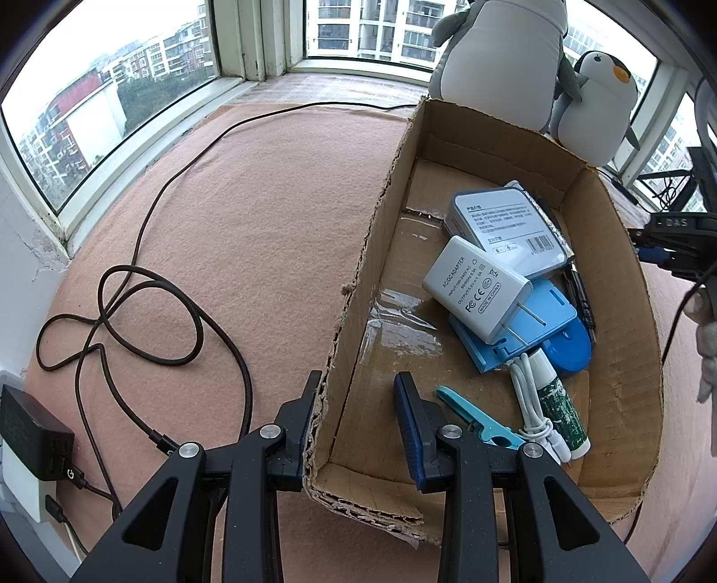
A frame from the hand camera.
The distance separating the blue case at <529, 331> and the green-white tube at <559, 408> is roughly 46 mm.
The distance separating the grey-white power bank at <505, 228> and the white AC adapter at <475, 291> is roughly 63 mm.
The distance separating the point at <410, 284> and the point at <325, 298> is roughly 49 mm.
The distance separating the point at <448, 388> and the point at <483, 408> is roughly 26 mm.
